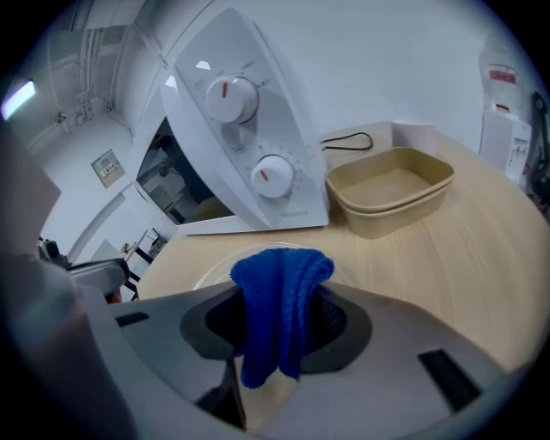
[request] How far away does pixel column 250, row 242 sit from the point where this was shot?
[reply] About 8.7 inches
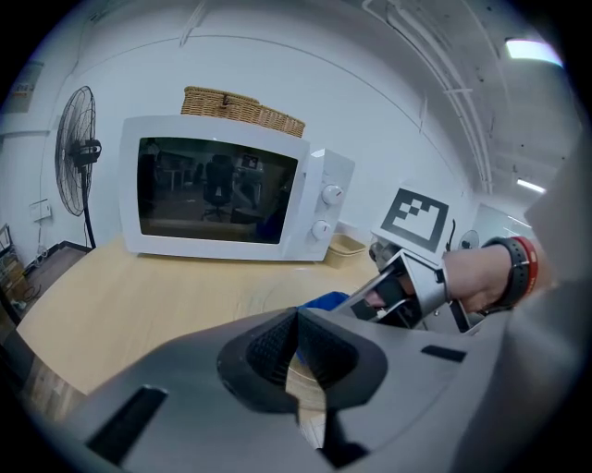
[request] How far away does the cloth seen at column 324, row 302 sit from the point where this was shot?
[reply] About 5.9 inches
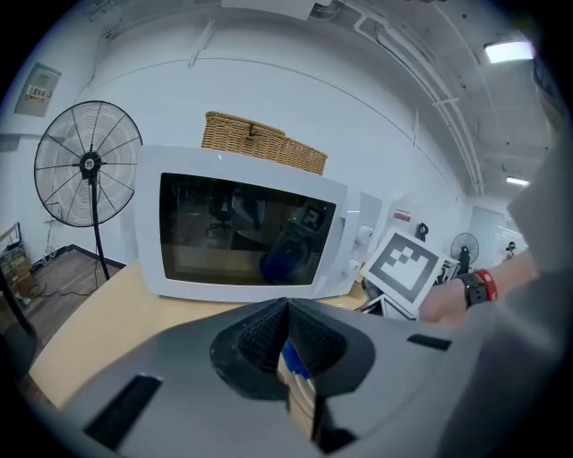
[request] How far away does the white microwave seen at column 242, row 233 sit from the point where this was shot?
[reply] About 7.6 inches
